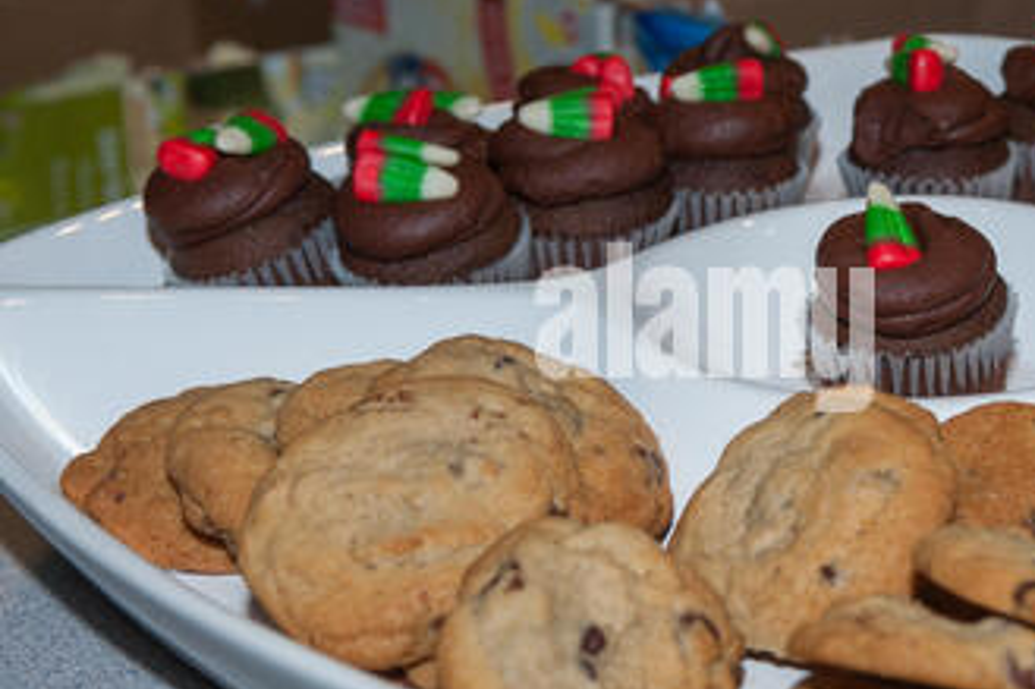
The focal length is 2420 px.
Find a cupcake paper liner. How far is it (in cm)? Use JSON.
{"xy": [920, 366], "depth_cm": 57.8}
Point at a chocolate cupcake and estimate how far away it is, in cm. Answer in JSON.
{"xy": [910, 303], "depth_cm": 56.7}
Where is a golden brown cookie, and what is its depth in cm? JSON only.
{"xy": [967, 655], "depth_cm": 41.3}
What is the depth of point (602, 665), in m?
0.439
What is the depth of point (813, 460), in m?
0.482
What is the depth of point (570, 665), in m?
0.437
